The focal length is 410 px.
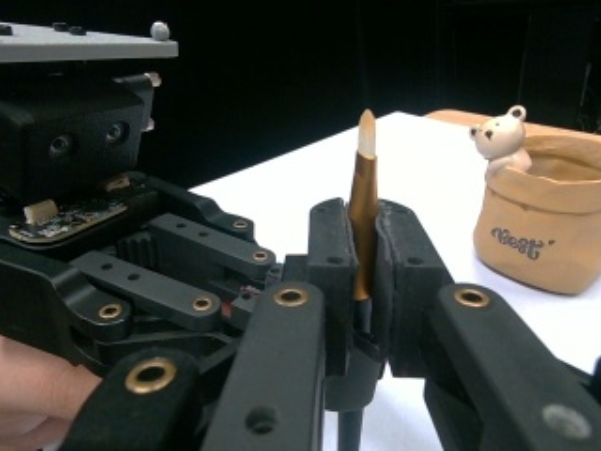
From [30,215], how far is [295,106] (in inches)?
43.25

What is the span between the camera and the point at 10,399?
13.1cm

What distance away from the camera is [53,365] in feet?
0.41

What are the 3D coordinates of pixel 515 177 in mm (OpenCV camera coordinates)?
(123, -27, 225)

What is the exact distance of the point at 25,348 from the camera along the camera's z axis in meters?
0.13

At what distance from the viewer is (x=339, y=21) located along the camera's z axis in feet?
3.84

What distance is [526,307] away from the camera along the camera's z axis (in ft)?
0.78

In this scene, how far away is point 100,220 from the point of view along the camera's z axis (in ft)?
0.44

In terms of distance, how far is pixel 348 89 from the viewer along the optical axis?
1.27 meters

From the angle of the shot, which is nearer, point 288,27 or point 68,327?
point 68,327

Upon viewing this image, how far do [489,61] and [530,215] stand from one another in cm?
126.6

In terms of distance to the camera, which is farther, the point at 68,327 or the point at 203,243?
the point at 203,243

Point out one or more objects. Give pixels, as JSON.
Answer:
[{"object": "gold ferrule", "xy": [365, 185]}]

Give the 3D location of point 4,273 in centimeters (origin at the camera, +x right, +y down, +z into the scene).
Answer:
(-7.8, 1.3, 11.3)

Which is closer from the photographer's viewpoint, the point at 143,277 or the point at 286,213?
the point at 143,277

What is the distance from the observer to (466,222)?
325 millimetres

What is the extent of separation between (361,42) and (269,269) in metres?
1.26

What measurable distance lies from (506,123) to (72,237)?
0.22m
